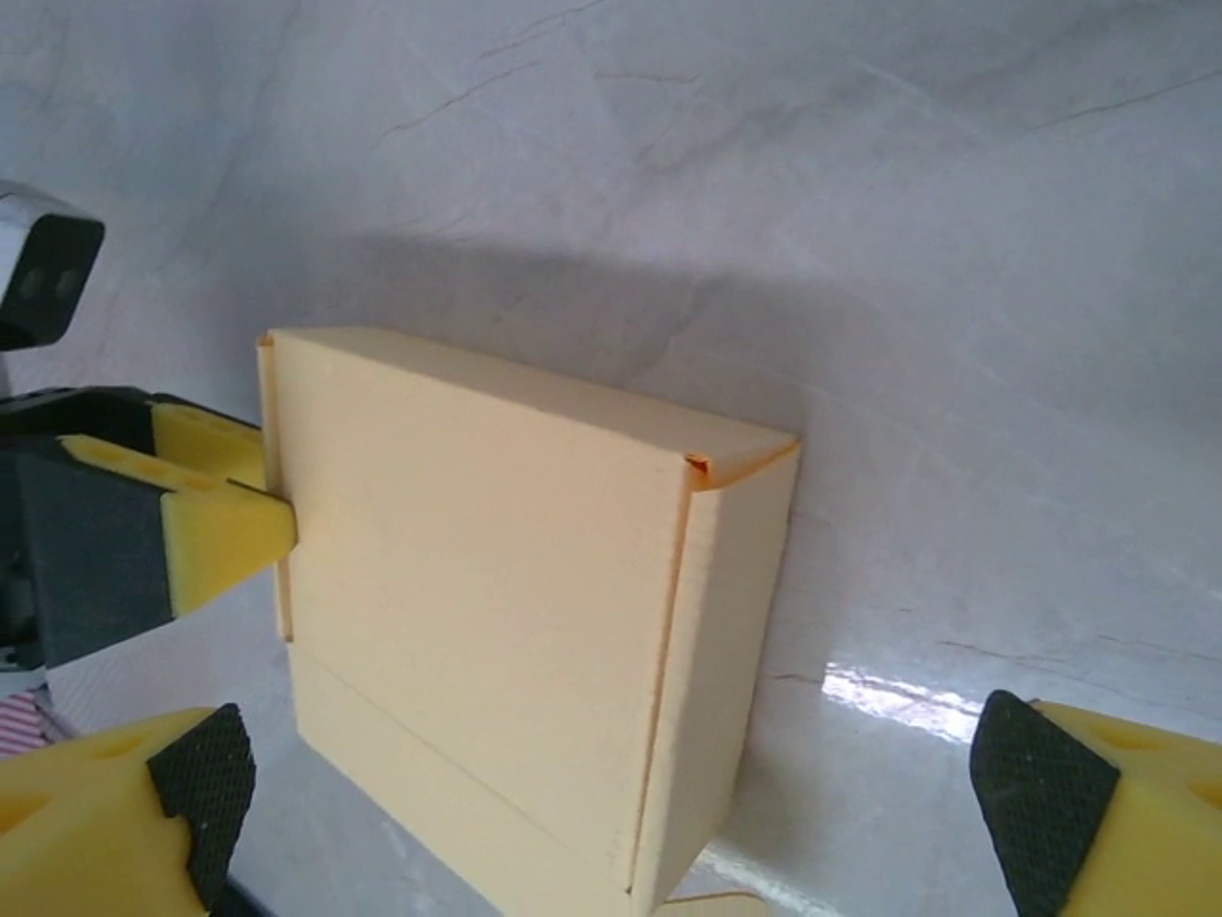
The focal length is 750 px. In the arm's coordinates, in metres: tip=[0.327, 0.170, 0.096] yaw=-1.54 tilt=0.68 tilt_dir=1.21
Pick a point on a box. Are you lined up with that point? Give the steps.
Box: pixel (480, 612)
Spot straight below the gripper: (855, 551)
Error right in the picture: about -0.074 m
Error up in the picture: about -0.018 m
Picture right, in the arm's axes = (cos(yaw), sin(yaw)) = (cos(-1.54), sin(-1.54)) = (0.031, -1.000)
Picture up, in the arm's axes = (-sin(yaw), cos(yaw)) = (1.000, 0.031)
Move = error right * picture right + error up * picture up = -0.074 * (0.031, -1.000) + (-0.018) * (1.000, 0.031) = (-0.020, 0.073) m
New position = tip + move = (0.327, 0.170) + (-0.020, 0.073) = (0.307, 0.243) m
Length of the move = sqrt((-0.020)^2 + 0.073^2) = 0.076 m
Lined up (within 0.02 m)? 0.076 >= 0.02, so no
